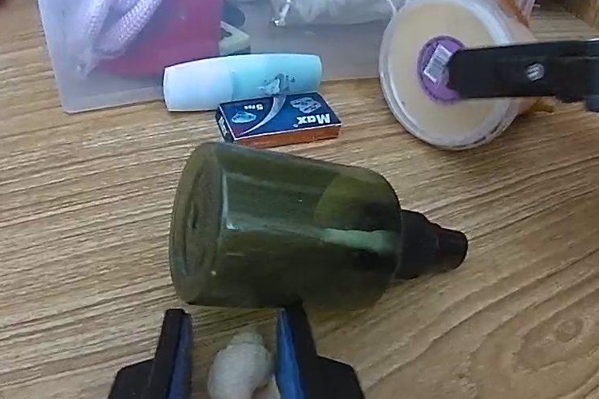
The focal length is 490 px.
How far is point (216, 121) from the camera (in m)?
0.212
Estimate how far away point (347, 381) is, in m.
0.092
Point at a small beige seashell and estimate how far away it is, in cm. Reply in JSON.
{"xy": [244, 395], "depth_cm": 11.4}
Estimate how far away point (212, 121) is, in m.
0.212
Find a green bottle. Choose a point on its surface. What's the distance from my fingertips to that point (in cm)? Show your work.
Where the fingertips would meet: at (236, 326), depth ≈ 13.1 cm
Green bottle: at (267, 229), depth ≈ 10.9 cm
Ahead = object depth - fingertip depth = 10.9 - 13.1 = -2.2 cm
Right of the fingertips ≈ 0.7 cm
Down from the fingertips ≈ -2.8 cm
Distance = √(ahead² + right² + down²) = √((-2.2)² + 0.7² + (-2.8)²) = 3.6 cm
